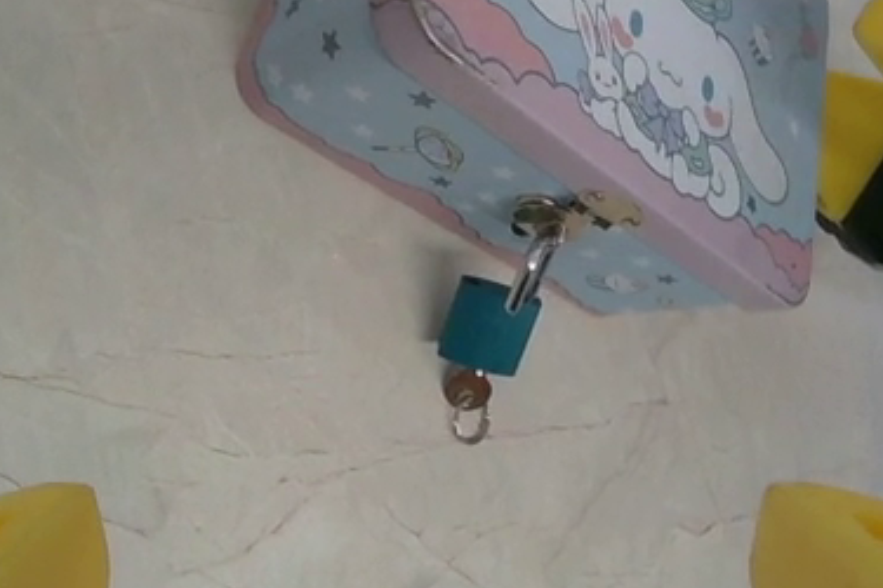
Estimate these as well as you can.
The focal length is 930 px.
Q1. Which direction, left or right, aligns the end effector with the key @ column 469, row 386?
A1. My answer: right.

Q2. Which direction, left or right, aligns the end effector with the padlock @ column 488, row 321?
A2. My answer: right.

Q3. What depth would a depth sensor at the camera report for the padlock @ column 488, row 321?
A3. That's 26.6 centimetres.

Q4. How far is the key @ column 469, row 386 from me, looking through this camera?
A4. Roughly 28.0 centimetres from the viewpoint.

